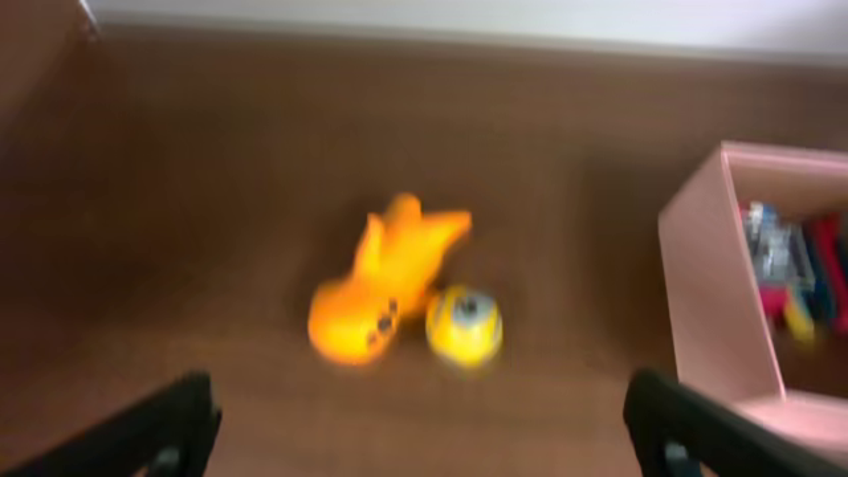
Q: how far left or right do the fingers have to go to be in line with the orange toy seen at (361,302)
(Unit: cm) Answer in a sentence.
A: The sideways correction needed to align the end effector with the orange toy seen at (361,302) is 5 cm to the left.
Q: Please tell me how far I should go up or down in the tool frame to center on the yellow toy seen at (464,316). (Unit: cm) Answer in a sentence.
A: The up/down move of the end effector in its own frame that lines it up with the yellow toy seen at (464,316) is 11 cm down.
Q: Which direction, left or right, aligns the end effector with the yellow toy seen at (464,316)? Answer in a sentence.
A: Relative to my fingers, the yellow toy seen at (464,316) is on my right.
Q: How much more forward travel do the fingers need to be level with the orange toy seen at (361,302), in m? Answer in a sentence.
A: In the gripper's forward direction, the gap from the tips to the orange toy seen at (361,302) measures 0.19 m.
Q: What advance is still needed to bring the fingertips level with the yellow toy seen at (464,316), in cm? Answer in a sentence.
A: Along where the gripper points, the separation between its tips and the yellow toy seen at (464,316) is 18 cm.
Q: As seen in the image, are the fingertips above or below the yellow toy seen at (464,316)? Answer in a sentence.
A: In the image, the fingertips are below the yellow toy seen at (464,316).
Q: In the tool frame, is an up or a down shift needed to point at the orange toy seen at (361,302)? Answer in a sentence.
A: To aim directly at the orange toy seen at (361,302), the end effector must shift, in its own frame, down.
